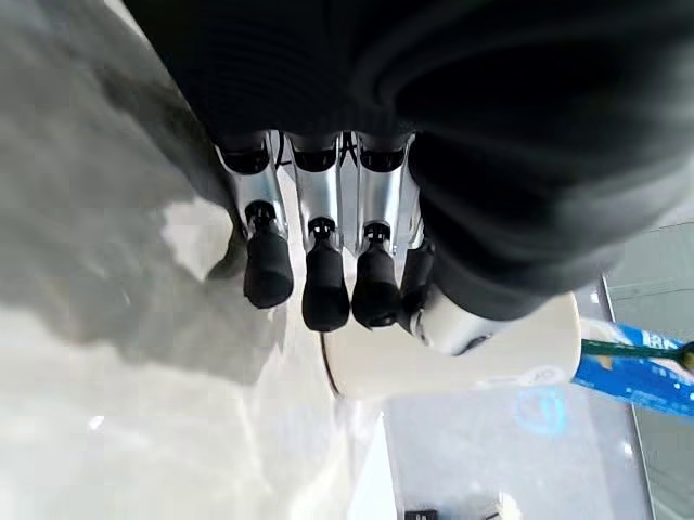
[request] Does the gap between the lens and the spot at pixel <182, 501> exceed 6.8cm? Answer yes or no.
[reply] Yes.
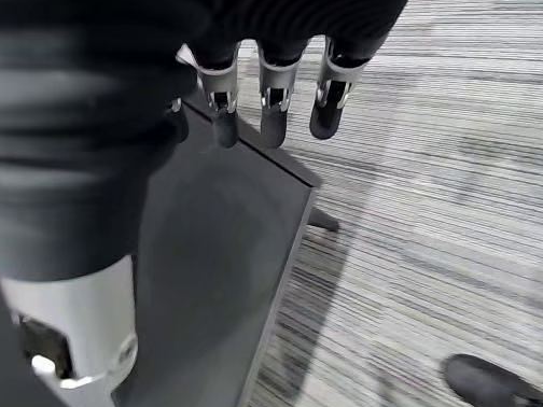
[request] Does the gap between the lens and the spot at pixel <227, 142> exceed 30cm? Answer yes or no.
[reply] No.
